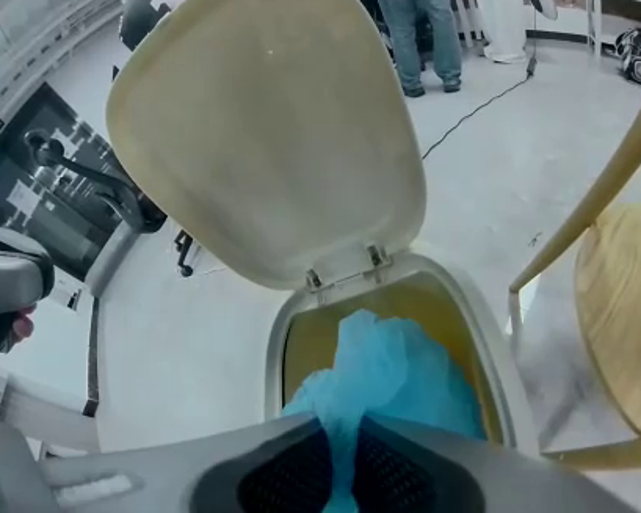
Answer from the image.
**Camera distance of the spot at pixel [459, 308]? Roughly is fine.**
0.17 metres.

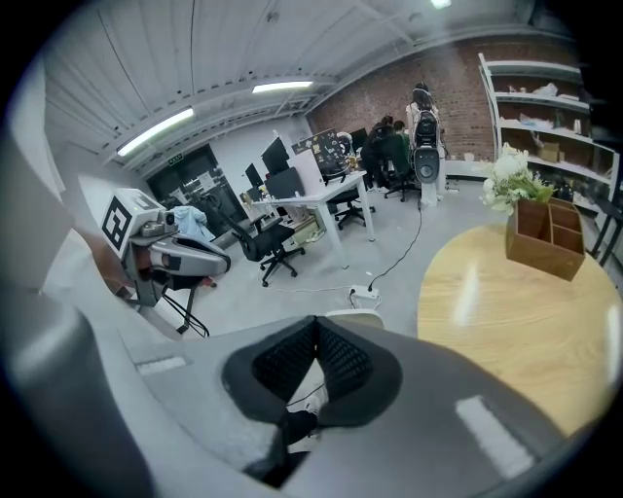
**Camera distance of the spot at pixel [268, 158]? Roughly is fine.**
1.38 metres.

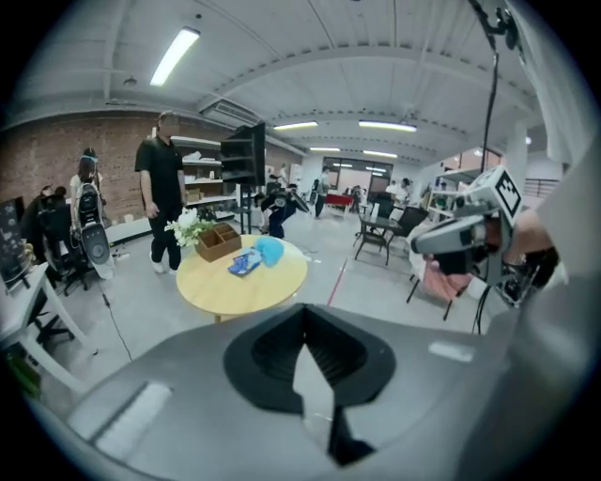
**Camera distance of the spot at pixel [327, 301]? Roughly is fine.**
1.35 metres.

